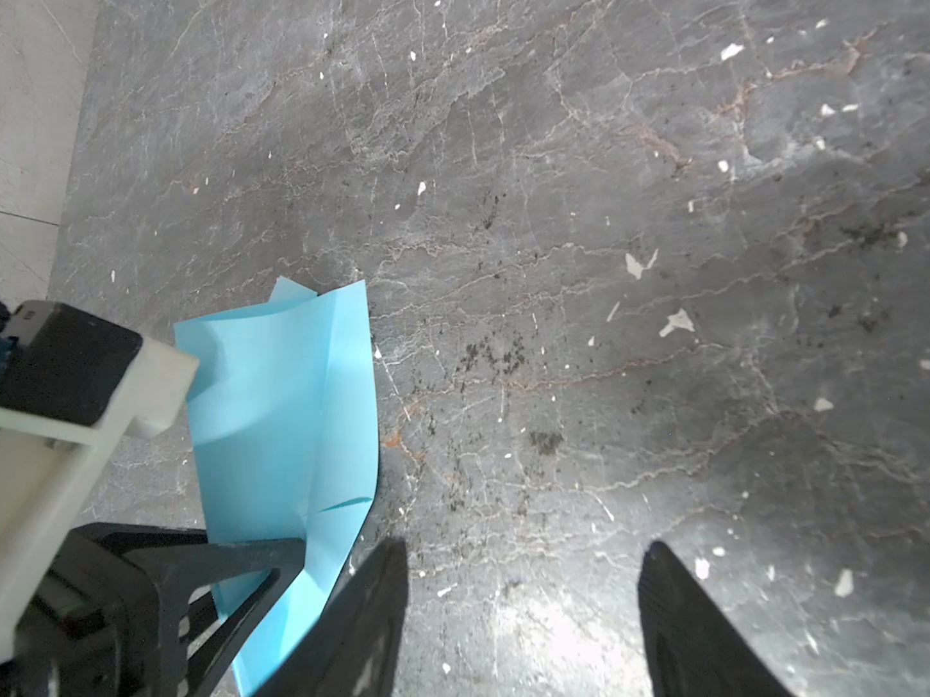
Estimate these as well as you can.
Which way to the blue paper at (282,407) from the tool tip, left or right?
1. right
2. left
2

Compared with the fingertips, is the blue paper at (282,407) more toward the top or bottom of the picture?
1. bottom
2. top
2

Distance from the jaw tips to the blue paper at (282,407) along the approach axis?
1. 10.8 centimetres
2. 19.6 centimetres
1

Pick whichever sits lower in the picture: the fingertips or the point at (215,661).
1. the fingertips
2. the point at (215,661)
2

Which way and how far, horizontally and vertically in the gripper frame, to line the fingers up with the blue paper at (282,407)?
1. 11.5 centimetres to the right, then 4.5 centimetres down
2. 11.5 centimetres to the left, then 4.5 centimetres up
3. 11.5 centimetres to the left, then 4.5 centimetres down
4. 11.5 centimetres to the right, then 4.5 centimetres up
3

